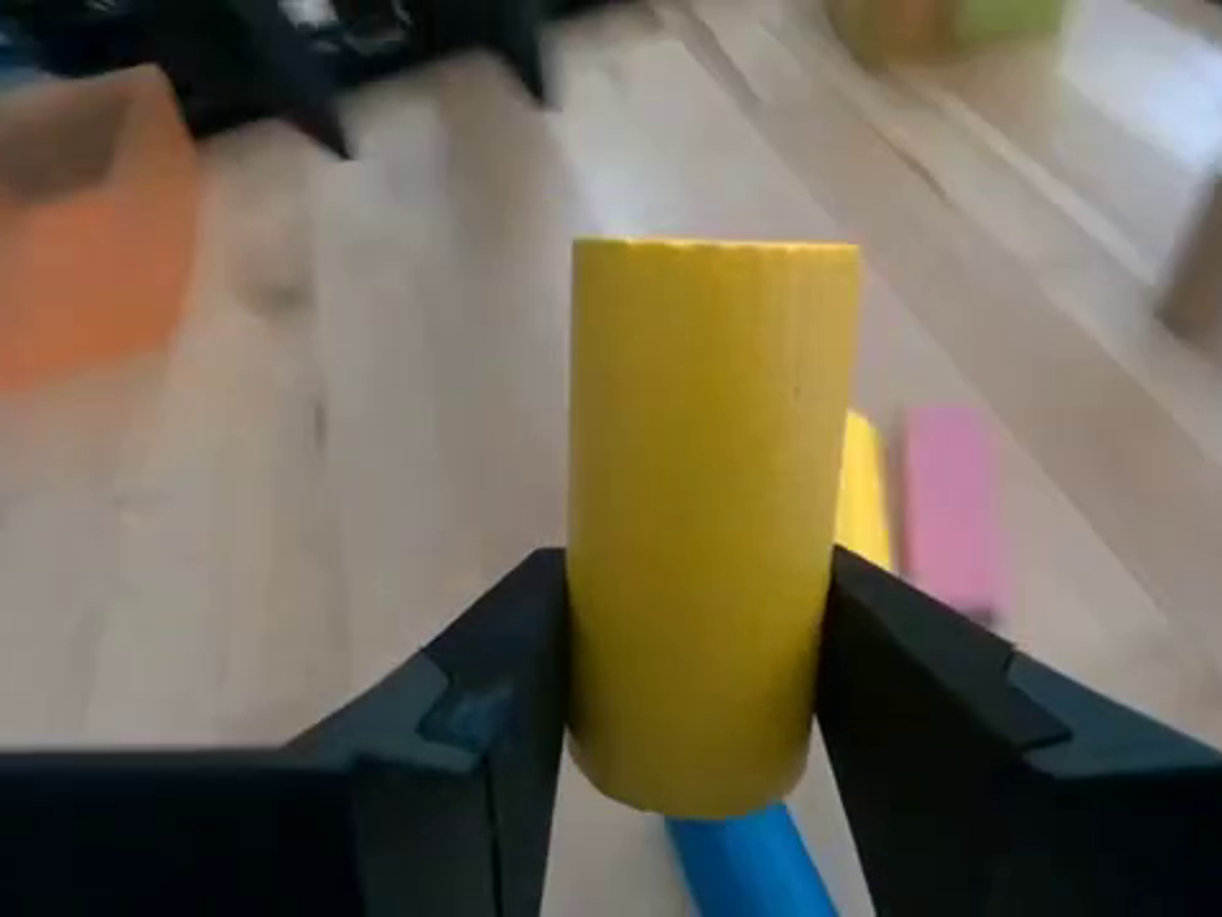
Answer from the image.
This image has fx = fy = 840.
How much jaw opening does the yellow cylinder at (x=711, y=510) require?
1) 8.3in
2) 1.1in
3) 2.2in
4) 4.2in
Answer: 2
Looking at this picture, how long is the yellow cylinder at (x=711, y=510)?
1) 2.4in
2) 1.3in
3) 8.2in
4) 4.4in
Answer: 1
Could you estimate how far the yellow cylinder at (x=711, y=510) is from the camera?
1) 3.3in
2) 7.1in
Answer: 1
